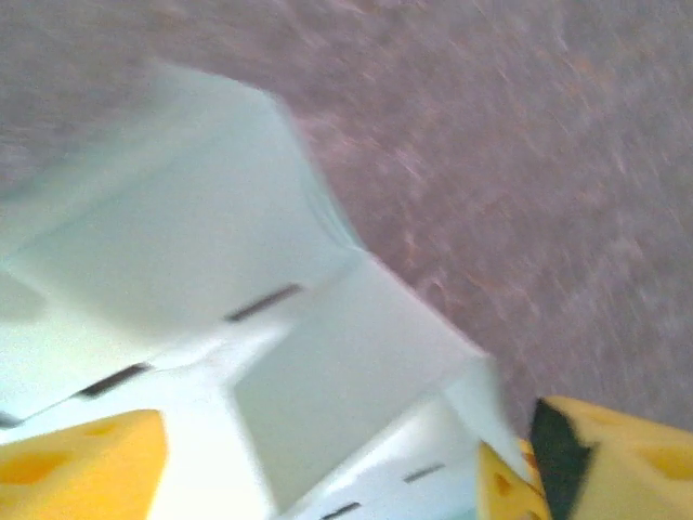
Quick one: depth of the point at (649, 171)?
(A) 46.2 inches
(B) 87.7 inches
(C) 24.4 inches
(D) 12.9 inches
(D) 12.9 inches
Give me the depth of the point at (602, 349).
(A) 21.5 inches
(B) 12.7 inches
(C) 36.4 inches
(B) 12.7 inches
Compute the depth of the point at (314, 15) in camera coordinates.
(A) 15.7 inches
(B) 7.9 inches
(B) 7.9 inches
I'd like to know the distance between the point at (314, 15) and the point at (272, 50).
1.1 inches.
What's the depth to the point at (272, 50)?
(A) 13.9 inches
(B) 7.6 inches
(B) 7.6 inches
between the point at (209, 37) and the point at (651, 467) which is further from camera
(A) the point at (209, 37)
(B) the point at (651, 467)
(A) the point at (209, 37)
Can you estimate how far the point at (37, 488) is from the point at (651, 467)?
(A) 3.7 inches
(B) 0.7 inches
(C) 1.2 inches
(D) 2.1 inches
(A) 3.7 inches
